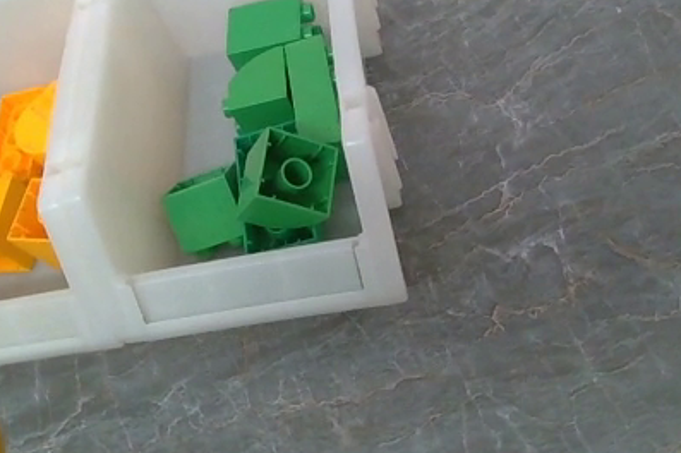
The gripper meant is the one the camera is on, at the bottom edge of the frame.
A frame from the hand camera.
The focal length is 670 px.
Moving straight along its axis, the tool tip reaches the level of the green legos at (x=277, y=146) after 18.8 cm.
Laterally, the green bin at (x=378, y=163) lies away from the gripper tips by 1.3 cm right.
The horizontal offset in the image from the tool tip to the green legos at (x=277, y=146) is 2.7 cm left.
The gripper's remaining advance to be level with the green bin at (x=378, y=163) is 14.9 cm.
